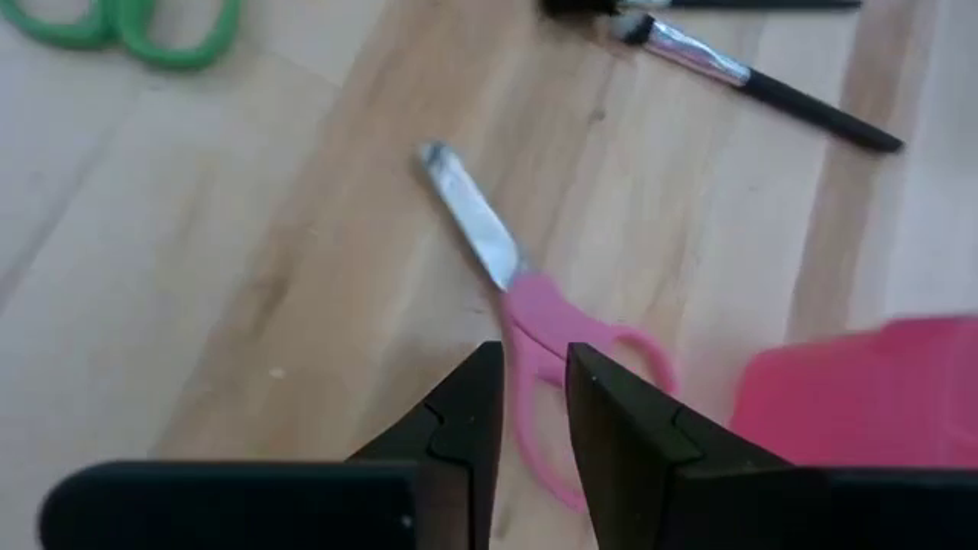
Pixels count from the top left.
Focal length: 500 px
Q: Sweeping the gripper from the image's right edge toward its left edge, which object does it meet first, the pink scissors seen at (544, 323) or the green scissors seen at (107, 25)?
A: the pink scissors
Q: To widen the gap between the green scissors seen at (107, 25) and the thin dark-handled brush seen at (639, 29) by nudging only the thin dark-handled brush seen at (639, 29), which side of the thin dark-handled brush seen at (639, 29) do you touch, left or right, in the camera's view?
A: left
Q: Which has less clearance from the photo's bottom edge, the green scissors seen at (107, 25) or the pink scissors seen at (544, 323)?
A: the pink scissors
